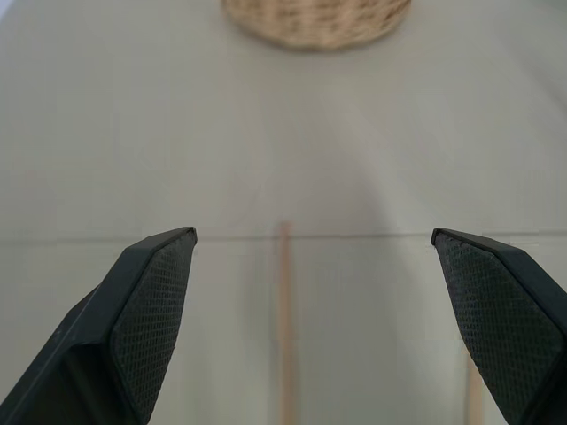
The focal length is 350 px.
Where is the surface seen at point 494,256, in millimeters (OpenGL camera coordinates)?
(45, -9, -74)

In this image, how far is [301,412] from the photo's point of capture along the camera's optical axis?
173 mm

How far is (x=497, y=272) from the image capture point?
0.237ft

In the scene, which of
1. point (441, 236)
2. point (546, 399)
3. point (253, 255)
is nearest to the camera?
point (546, 399)

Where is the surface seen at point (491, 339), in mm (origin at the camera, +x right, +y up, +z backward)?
(44, -27, -74)

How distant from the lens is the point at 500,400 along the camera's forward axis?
0.071 metres

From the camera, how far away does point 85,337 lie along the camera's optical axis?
0.056 meters

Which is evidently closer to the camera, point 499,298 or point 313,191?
point 499,298

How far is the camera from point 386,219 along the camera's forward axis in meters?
0.233

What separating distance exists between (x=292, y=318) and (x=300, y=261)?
3.5cm

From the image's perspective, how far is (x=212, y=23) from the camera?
35.0 cm

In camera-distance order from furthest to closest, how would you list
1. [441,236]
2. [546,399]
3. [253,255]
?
[253,255]
[441,236]
[546,399]

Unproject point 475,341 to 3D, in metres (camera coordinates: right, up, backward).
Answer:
(0.045, -0.030, -0.081)

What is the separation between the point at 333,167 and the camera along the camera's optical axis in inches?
10.09

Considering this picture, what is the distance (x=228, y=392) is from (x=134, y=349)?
0.425 ft

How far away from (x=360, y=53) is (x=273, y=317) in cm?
26.1

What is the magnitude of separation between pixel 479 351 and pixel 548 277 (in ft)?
0.076

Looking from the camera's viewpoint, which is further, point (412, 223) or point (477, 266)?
point (412, 223)

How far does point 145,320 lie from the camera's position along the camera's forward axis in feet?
0.223

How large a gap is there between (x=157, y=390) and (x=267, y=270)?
0.458 feet

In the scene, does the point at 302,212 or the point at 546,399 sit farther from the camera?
the point at 302,212

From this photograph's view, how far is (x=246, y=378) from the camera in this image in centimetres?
17.9

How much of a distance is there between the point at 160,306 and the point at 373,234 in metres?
0.174
